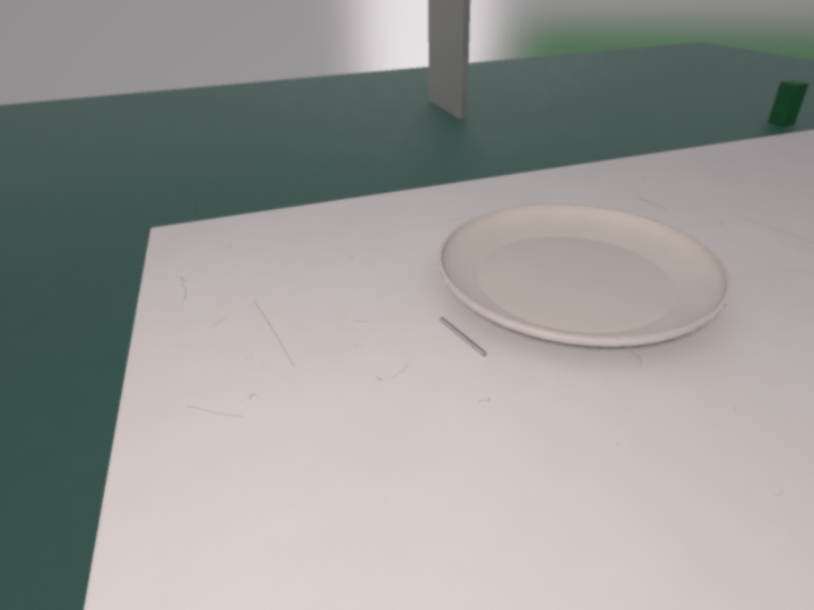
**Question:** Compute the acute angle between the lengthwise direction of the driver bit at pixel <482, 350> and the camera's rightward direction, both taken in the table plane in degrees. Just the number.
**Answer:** 58

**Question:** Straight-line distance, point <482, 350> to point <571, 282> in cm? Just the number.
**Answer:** 10.1

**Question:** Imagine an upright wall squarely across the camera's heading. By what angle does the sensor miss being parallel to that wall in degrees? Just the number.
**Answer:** 33

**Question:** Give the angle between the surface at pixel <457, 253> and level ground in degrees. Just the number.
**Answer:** 27

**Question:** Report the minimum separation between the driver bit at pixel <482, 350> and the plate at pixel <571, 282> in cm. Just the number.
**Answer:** 1.5

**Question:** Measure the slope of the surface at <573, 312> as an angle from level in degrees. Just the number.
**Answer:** 0

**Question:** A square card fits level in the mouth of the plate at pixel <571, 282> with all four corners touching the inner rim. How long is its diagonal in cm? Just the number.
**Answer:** 18.2

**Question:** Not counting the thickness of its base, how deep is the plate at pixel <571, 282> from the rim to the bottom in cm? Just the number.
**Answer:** 1.6

